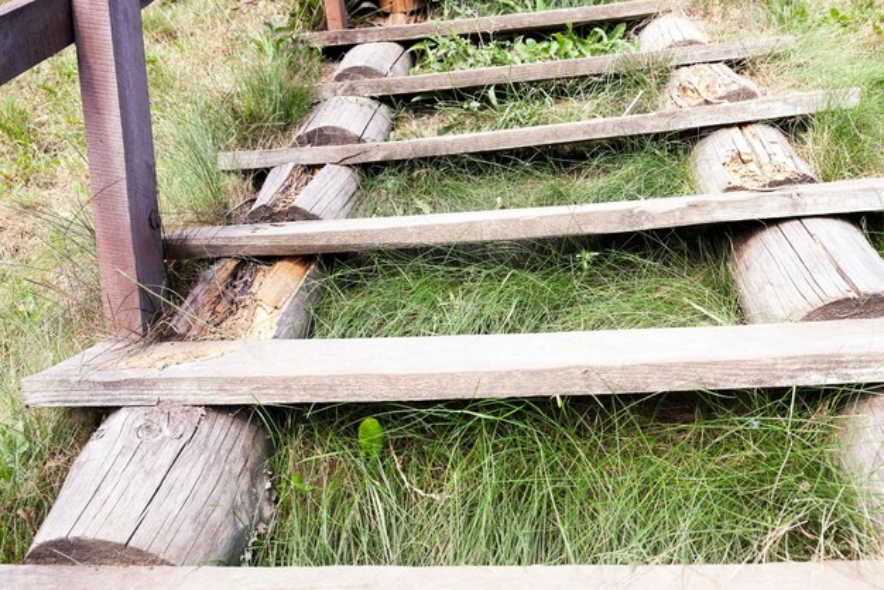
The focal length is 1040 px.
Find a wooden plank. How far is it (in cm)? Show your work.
Pixel: (547, 134)
Edge pixels: (219, 163), (857, 100)
Apparent size = sqrt((857 - 219)**2 + (163 - 100)**2) = 641 px
Actual size ~ 118.0 cm
Depth = focal length * actual size / apparent size = 1040 * 118.0 / 641 = 191.5 cm
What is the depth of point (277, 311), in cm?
154.8
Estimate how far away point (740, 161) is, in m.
1.70
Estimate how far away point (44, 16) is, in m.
1.32
